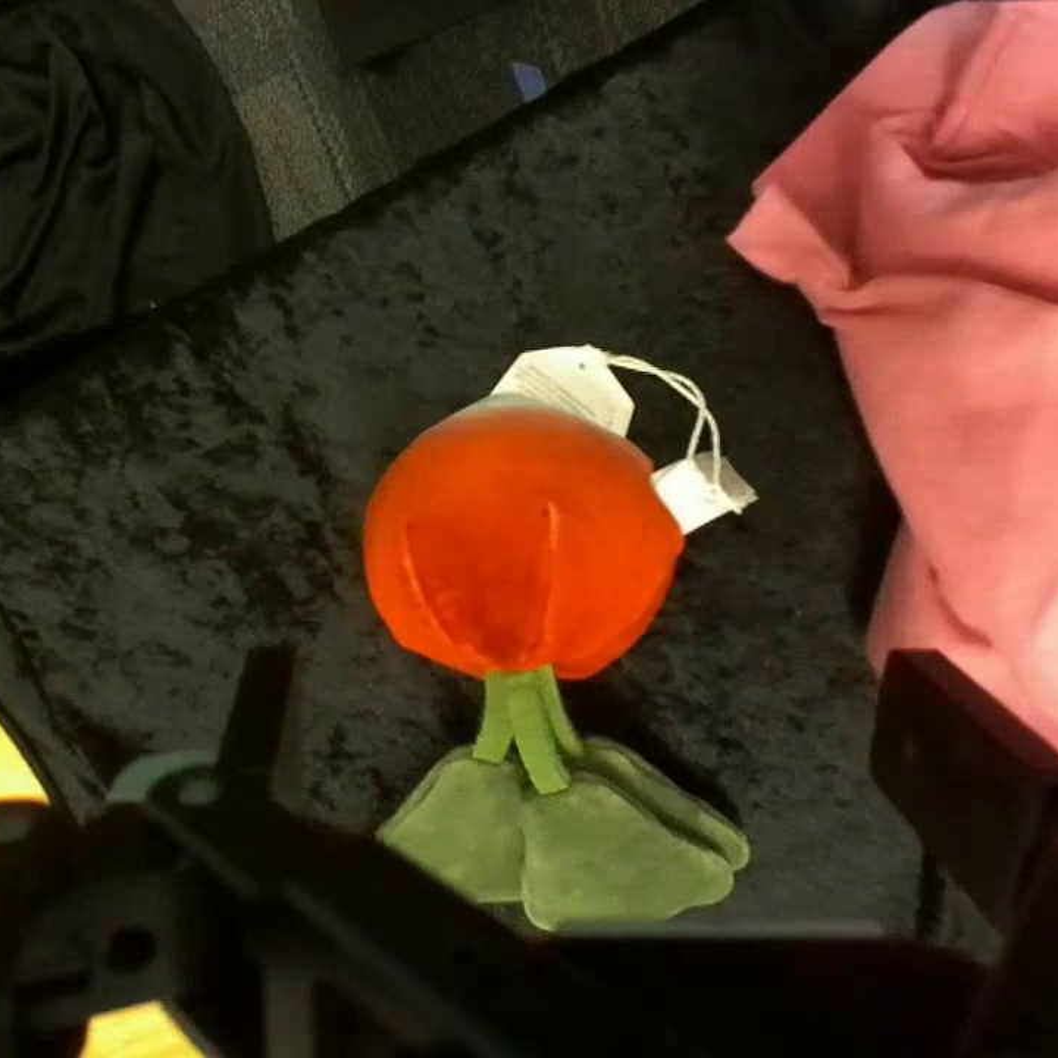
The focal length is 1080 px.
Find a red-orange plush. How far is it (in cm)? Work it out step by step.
Location: (523, 541)
Edges: (374, 494), (664, 594)
Size in the image = sqrt((664 - 374)**2 + (594 - 494)**2) = 307 px
Physical size ~ 8.0 cm
Depth = focal length * physical size / size in the image = 1080 * 8.0 / 307 = 28.1 cm
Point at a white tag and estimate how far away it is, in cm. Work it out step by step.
Location: (563, 376)
Edges: (514, 361), (630, 399)
Size in the image = sqrt((630 - 514)**2 + (399 - 361)**2) = 122 px
Physical size ~ 3.5 cm
Depth = focal length * physical size / size in the image = 1080 * 3.5 / 122 = 31.0 cm
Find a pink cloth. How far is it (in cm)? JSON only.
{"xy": [1039, 210], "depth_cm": 22.2}
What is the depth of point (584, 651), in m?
0.281
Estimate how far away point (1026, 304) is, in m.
0.220
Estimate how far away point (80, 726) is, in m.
0.382
